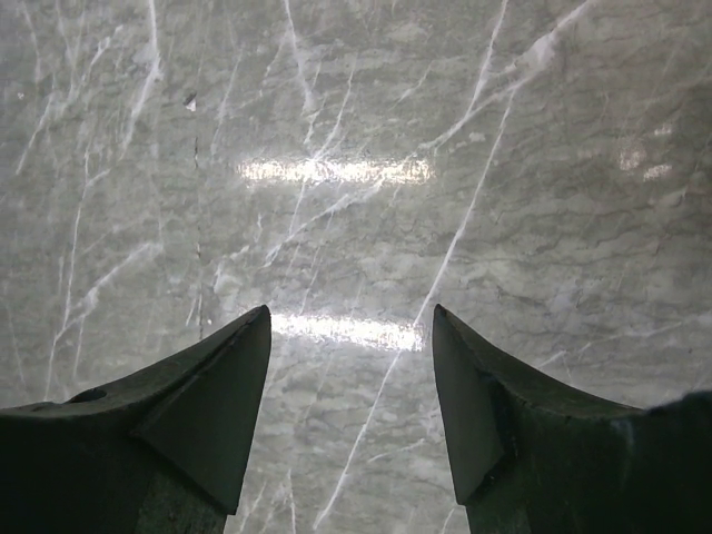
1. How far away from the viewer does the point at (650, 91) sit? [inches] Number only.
8.7
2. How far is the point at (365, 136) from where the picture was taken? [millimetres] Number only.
274
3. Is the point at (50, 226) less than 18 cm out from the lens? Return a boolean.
false
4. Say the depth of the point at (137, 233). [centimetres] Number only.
34.4
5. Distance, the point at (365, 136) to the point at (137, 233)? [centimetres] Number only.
20.1
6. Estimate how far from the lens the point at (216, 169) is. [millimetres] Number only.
312
